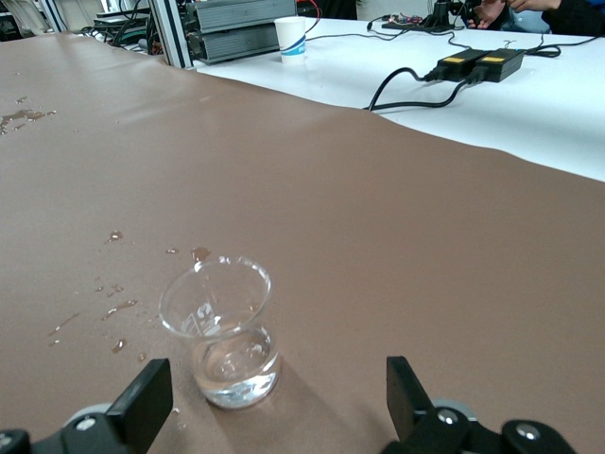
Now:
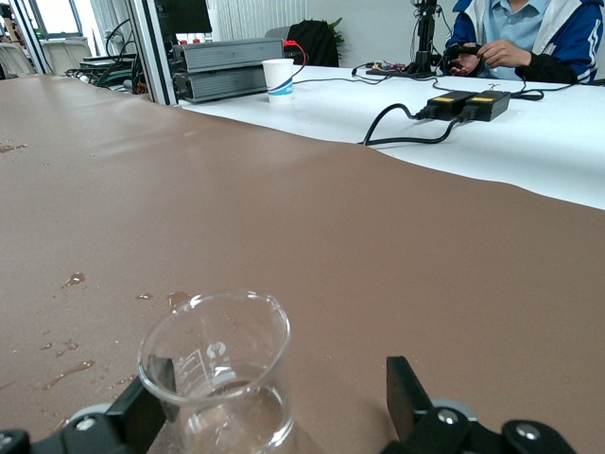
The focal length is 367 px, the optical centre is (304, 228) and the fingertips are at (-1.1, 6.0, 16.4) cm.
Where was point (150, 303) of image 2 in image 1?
[177, 256]
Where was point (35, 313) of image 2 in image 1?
[86, 263]
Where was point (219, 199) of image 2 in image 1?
[234, 165]
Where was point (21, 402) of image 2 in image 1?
[86, 328]
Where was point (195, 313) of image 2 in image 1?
[203, 274]
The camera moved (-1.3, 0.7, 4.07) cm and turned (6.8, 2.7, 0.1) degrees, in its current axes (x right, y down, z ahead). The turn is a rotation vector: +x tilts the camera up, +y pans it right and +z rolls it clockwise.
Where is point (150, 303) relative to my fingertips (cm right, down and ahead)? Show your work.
In image 1: (177, 256)
Lens distortion: small
With the camera's turn undone = (177, 256) rotated by (-6.8, -2.7, -0.1) degrees = (155, 302)
Shift in x = 155 - 150 = 5 px, too small to triangulate
Depth by eye ~ 23.5 cm
Right of the camera = (x - centre x) * depth / focal length = (150 - 304) * 23.5 / 367 = -9.9 cm
Down from the camera = (y - centre y) * depth / focal length = (303 - 228) * 23.5 / 367 = 4.8 cm
From the fingertips = (right, down, depth) - fingertips = (-9.9, 4.8, 23.5) - (-1.1, 6.0, 16.4) = (-8.8, -1.2, 7.1) cm
Would closing now pinch that exact spot? no
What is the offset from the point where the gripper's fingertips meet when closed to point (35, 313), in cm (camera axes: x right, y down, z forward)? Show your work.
In image 1: (86, 263)
Lens distortion: small
With the camera's turn undone = (86, 263) rotated by (-6.8, -2.7, -0.1) degrees = (58, 310)
Shift in x = 58 - 35 = 23 px
Pixels from centre = 58 - 304 = -246 px
Depth = (focal length * move right - pixels from centre * move ahead) / shift = (367 * (-1.3) - (-246) * 4.07) / 23 = (-477.1 - (-1001.22)) / 23 = 524.12 / 23 = 22.8 cm
Right of the camera ~ -17.0 cm
Down from the camera ~ 5.3 cm
From the fingertips = (right, down, depth) - fingertips = (-17.0, 5.3, 22.8) - (-1.1, 6.0, 16.4) = (-15.9, -0.7, 6.4) cm
Would closing now pinch that exact spot? no
